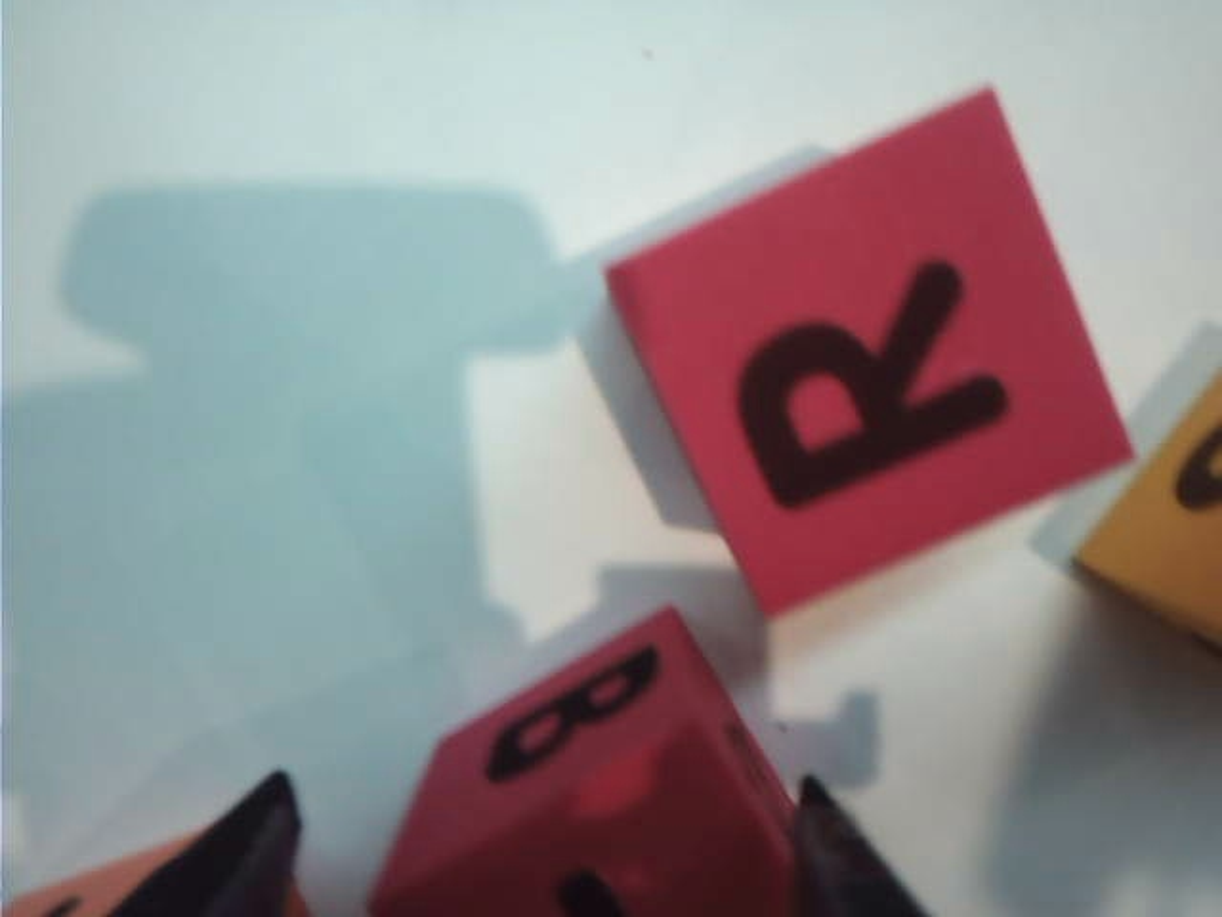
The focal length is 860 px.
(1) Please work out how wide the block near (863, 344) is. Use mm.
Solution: around 50 mm
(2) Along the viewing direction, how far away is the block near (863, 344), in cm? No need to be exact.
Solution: around 11 cm
